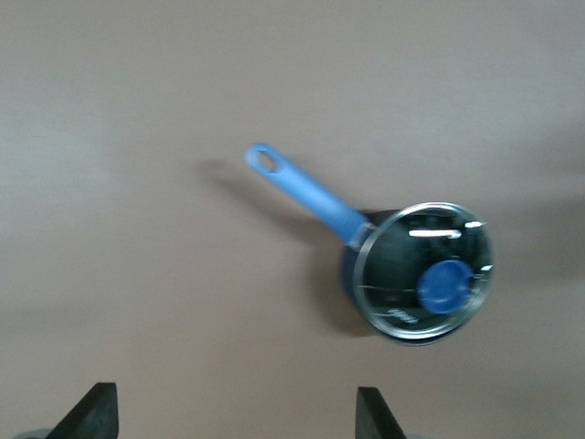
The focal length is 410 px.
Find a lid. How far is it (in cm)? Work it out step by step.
Position in the image: (423, 266)
Endpoints: (353, 273), (491, 273)
Apparent size = 491 − 353 = 138 px
Physical size ≈ 17.0 cm
Depth = focal length × physical size ÷ apparent size = 410 × 17.0 ÷ 138 = 50.5 cm
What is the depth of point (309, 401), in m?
0.59
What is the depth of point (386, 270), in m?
0.48
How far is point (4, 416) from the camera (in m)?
0.54
